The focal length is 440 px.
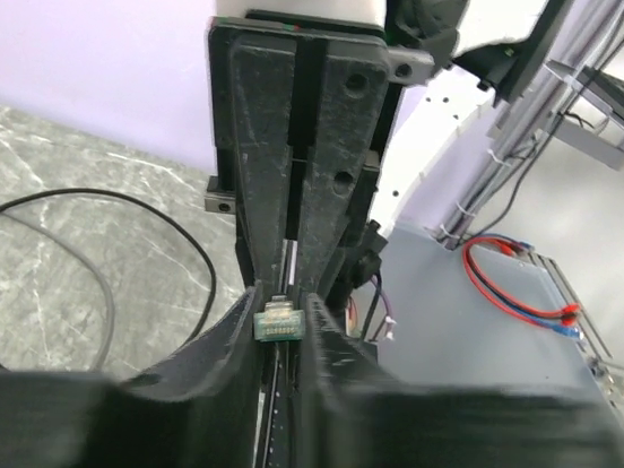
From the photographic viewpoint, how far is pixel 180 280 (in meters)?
0.542

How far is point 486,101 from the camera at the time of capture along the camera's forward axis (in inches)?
18.65

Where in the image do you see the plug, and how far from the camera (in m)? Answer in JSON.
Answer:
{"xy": [277, 319], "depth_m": 0.118}

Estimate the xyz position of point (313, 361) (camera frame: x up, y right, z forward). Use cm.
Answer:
(-2.5, 0.0, 8.7)

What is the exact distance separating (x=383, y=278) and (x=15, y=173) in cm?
54.6

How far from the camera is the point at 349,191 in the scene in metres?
0.159

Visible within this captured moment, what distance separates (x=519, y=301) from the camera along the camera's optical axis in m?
0.788

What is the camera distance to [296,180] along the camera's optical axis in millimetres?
166

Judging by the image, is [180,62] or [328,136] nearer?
[328,136]

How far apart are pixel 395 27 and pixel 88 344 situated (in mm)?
398

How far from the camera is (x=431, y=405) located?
32 millimetres

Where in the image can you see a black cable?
[88,191]

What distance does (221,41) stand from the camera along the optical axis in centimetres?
14.7

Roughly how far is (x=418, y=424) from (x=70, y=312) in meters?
0.502

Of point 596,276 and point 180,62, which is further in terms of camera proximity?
point 596,276

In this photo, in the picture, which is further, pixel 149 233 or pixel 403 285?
pixel 403 285

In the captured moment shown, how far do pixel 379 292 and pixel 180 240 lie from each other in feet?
0.942

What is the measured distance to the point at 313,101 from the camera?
0.508ft

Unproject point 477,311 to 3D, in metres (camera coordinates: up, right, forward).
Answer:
(-0.125, 0.267, 0.714)
